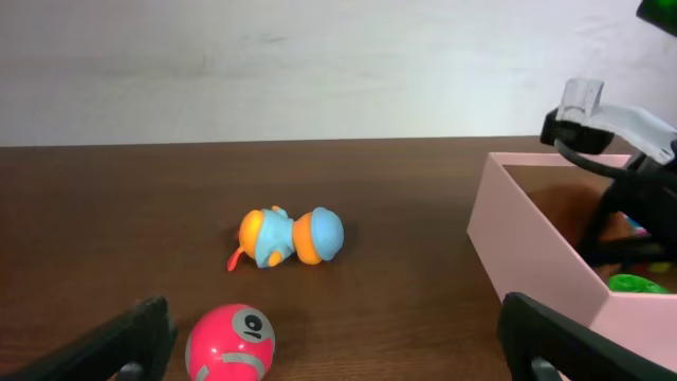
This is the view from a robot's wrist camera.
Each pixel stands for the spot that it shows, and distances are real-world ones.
1. Please determine how far apart pixel x=414, y=327 and pixel x=88, y=49 are. Tell me briefly.
Around 60.0 cm.
2. How far back from the lens is pixel x=88, y=49? Tell me briefly.
Depth: 51.7 cm.
3. Pixel x=348, y=131 or pixel x=523, y=177: which one is farther away from the camera? Tell me briefly.
It's pixel x=348, y=131.
4. In this picture, how far from the camera is pixel x=399, y=323? Tell me briefly.
I'd estimate 29.3 cm.
5. Checking: how far is pixel x=414, y=327 from my camera right now? Tell me briefly.
The camera is 28.9 cm from pixel x=414, y=327.
6. What is the distance between the camera and pixel x=146, y=291? Tell me briefly.
That's 31.7 cm.
7. Distance of pixel x=96, y=156 from the lens? Tell me briefly.
The camera is 55.7 cm from pixel x=96, y=156.
